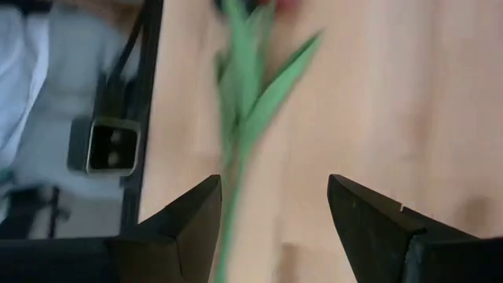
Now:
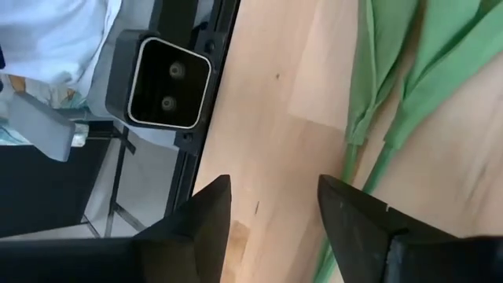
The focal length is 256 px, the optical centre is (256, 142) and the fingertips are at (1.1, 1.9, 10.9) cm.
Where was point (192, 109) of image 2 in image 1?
[130, 159]
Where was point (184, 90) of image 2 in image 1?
[122, 148]
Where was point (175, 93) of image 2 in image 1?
[117, 149]
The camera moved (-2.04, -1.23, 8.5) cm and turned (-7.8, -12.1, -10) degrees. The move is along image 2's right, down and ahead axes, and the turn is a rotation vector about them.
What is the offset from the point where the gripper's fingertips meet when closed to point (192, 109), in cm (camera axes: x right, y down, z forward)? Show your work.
Match in image 1: (130, 159)
Lens distortion: small
With the camera's turn undone = (130, 159) rotated by (7.8, 12.1, 10) degrees = (193, 108)
Disparity in x = 193 - 192 = 1 px, too small to triangulate
Depth ~ 14.9 cm
Right of the camera = (x - centre x) * depth / focal length = (192 - 256) * 14.9 / 256 = -3.7 cm
Down from the camera = (y - centre y) * depth / focal length = (109 - 142) * 14.9 / 256 = -1.9 cm
Offset = (right, down, depth) - fingertips = (-3.7, -1.9, 14.9) - (1.1, 1.9, 10.9) = (-4.8, -3.8, 4.0) cm
Is that point where the fingertips would close? no
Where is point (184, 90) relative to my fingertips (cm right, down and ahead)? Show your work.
Match in image 1: (122, 148)
Lens distortion: small
With the camera's turn undone = (122, 148) rotated by (7.8, 12.1, 10) degrees = (187, 97)
Disparity in y = 97 - 90 = 7 px, too small to triangulate
Depth ~ 14.2 cm
Right of the camera = (x - centre x) * depth / focal length = (184 - 256) * 14.2 / 256 = -4.0 cm
Down from the camera = (y - centre y) * depth / focal length = (90 - 142) * 14.2 / 256 = -2.9 cm
Offset = (right, down, depth) - fingertips = (-4.0, -2.9, 14.2) - (1.1, 1.9, 10.9) = (-5.1, -4.8, 3.3) cm
Is that point where the fingertips would close? no
